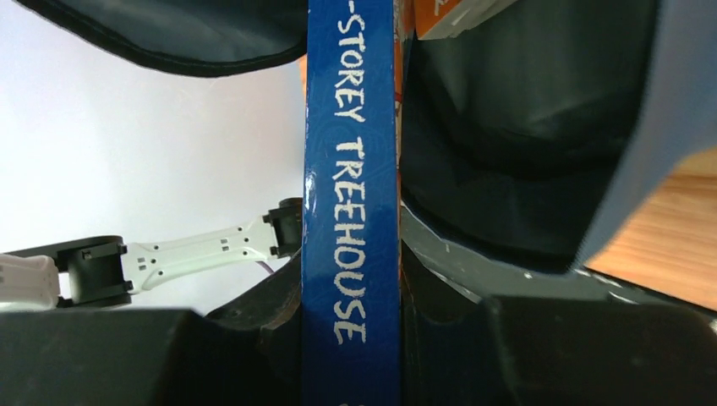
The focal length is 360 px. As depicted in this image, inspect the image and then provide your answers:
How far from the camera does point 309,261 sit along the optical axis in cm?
8.1

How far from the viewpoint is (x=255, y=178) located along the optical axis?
2.692 feet

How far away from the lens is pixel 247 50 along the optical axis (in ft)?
0.732

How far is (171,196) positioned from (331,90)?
774 millimetres

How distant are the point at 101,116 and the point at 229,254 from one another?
43.7 centimetres

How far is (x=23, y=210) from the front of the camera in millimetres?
670

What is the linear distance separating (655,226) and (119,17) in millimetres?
303

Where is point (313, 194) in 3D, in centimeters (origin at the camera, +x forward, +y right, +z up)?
(8.3, -1.0, 0.1)

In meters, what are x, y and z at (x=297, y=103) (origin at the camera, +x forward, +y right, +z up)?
(0.820, -0.130, 0.220)

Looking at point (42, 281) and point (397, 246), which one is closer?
point (397, 246)

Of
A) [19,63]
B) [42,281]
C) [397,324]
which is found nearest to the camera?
[397,324]

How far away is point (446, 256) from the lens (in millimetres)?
391

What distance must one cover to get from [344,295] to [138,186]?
0.790 meters

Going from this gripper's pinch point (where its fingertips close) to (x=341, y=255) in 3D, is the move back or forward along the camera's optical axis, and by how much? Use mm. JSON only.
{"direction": "back", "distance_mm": 69}

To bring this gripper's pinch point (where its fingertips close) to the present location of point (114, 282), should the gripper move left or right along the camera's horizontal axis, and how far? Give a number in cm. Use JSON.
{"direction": "left", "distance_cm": 29.3}

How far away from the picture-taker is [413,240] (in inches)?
17.57

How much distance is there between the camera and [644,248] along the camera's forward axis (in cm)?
20.7

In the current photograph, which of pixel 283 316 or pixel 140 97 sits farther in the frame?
pixel 140 97

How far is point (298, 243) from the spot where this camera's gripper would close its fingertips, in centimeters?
39.0

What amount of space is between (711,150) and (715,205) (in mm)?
27

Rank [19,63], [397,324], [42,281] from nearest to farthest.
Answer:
[397,324] < [42,281] < [19,63]

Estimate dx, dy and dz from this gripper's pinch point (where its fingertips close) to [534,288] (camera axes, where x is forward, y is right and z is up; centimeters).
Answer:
(13.6, 14.8, -5.1)

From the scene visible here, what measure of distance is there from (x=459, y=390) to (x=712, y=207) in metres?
0.203

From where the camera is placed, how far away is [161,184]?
0.751 metres

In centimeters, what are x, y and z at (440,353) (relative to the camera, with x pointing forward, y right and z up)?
(6.0, 1.4, -2.6)

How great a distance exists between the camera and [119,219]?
0.732 m
